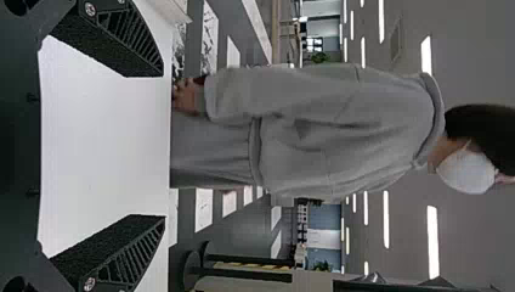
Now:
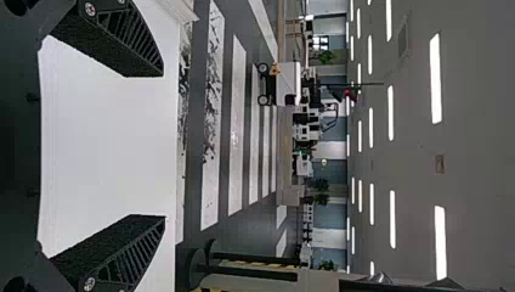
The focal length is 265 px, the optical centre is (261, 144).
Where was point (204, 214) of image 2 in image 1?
[199, 216]
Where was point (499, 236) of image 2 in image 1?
[490, 235]
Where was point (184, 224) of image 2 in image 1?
[177, 226]
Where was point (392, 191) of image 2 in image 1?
[386, 191]
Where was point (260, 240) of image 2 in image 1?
[255, 241]
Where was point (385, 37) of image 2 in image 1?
[378, 39]
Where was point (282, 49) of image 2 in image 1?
[276, 50]
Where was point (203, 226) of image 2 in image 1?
[197, 228]
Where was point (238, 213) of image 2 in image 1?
[233, 214]
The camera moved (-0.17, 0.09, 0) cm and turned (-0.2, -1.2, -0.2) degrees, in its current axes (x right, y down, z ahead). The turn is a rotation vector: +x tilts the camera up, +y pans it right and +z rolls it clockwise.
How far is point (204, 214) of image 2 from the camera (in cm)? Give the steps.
In image 1: (199, 216)
Lens distortion: small
Corrected for the turn = (199, 216) rotated by (0.2, 1.2, 0.2) degrees = (205, 214)
Shift in x = 205 − 204 = 1 px, too small to triangulate
Depth ≈ 250.1 cm
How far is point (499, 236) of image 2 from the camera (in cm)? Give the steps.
In image 1: (490, 235)
Lens distortion: small
Corrected for the turn = (490, 235) rotated by (0.2, 1.2, 0.2) degrees = (499, 236)
Shift in x = 499 − 499 = 0 px, too small to triangulate
Depth ≈ 243.0 cm
